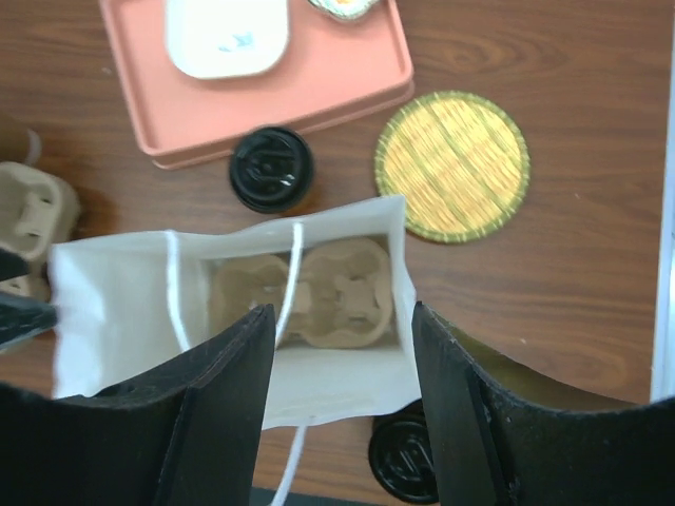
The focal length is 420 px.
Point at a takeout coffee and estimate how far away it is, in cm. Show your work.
Position in the image: (272, 169)
Endpoints: (271, 127), (271, 213)
Size in the image = 213 − 127 = 86 px
Real size ≈ 8.7 cm
Depth = focal length × real size / size in the image = 420 × 8.7 / 86 = 42.5 cm
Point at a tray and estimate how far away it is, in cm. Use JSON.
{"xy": [338, 84], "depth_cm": 50.6}
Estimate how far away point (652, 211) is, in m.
0.493
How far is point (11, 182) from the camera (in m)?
0.479
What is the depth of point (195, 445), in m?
0.076
